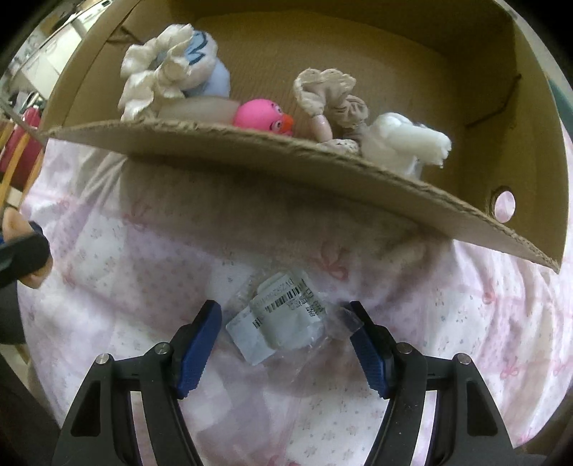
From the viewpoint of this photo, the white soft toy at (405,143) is 8 centimetres away.
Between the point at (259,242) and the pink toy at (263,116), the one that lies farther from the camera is the point at (259,242).
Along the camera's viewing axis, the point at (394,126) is 8 centimetres out.
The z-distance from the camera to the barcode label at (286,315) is 11 centimetres.
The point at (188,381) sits 7 centimetres from the camera.
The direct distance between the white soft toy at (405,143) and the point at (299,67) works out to 11 centimetres.
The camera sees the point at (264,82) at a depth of 13 centimetres.
